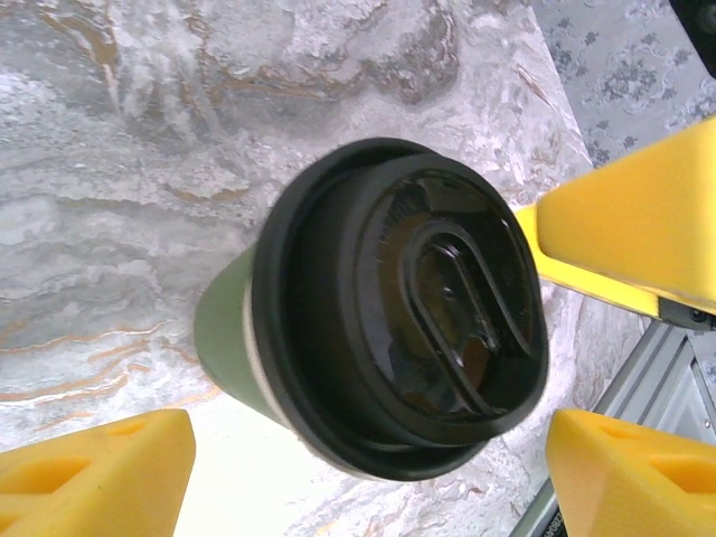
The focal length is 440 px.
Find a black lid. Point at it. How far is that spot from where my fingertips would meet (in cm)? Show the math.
Where the fingertips would meet: pixel (369, 434), depth ≈ 9.3 cm
Black lid: pixel (401, 332), depth ≈ 10.1 cm
Forward = object depth - fingertip depth = 10.1 - 9.3 = 0.8 cm
Right of the fingertips ≈ 0.7 cm
Down from the fingertips ≈ -2.0 cm
Distance = √(forward² + right² + down²) = √(0.8² + 0.7² + (-2.0)²) = 2.3 cm
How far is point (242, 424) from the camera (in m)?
0.200
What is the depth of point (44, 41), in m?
0.178
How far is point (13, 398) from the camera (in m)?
0.155
